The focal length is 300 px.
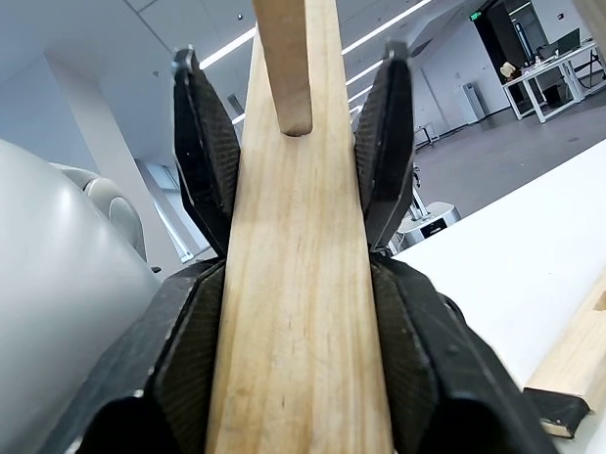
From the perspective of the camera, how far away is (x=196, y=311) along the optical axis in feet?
0.20

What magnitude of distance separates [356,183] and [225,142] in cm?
4.0

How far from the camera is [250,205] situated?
0.288 ft

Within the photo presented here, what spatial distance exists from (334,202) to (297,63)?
39 mm

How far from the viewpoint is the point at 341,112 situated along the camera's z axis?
108 mm

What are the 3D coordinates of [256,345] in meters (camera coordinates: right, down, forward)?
(-0.011, 0.027, 0.066)

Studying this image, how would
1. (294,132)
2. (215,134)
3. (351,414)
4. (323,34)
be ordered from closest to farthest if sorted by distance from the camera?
(351,414) < (215,134) < (294,132) < (323,34)

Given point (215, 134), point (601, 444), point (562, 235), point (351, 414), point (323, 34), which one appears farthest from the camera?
point (562, 235)

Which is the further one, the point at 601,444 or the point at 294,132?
the point at 601,444

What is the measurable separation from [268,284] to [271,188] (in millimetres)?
31

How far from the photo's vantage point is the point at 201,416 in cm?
5.8

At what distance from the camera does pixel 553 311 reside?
0.942 feet

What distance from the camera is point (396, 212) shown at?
8.6cm

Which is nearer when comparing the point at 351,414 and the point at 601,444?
the point at 351,414

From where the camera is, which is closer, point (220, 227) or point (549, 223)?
point (220, 227)

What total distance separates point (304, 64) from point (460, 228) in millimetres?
589

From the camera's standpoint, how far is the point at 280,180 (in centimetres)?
9.3

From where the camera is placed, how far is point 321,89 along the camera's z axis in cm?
11.4

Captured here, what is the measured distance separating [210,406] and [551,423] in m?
0.23

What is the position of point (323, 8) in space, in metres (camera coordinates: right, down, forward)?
(0.009, -0.098, 0.140)

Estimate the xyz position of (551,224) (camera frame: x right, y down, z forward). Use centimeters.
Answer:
(35.6, -0.3, 43.1)

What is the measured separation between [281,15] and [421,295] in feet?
0.24

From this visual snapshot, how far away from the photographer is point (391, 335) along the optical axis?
0.06 m
